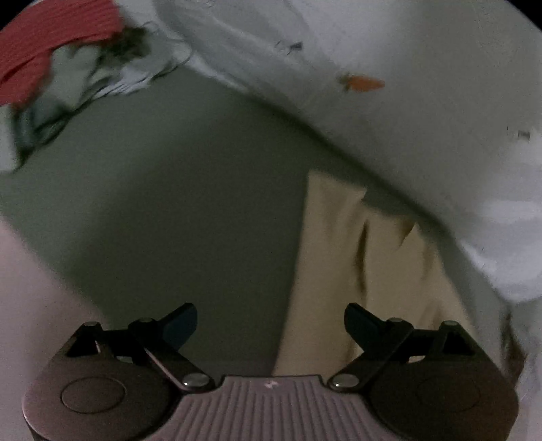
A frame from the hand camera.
The spot at pixel column 262, row 320 lies at roughly 9.6 inches from the camera.
The spot at pixel column 221, row 360 lies at roughly 8.3 inches from the camera.
The spot at pixel column 392, row 310 appears at a camera distance of 12.1 inches.
From the viewpoint of this photo, the spot at pixel column 358, row 137 is 16.5 inches away.
Ranking the spot at pixel column 438, row 249 and the spot at pixel column 441, row 79 by depth, the farther comes out as the spot at pixel column 438, row 249.
In camera coordinates, the spot at pixel column 282, row 167 has a depth of 15.2 inches.
The distance separating the spot at pixel column 282, row 167 and the spot at pixel column 358, row 137 is roughly 6.6 inches.
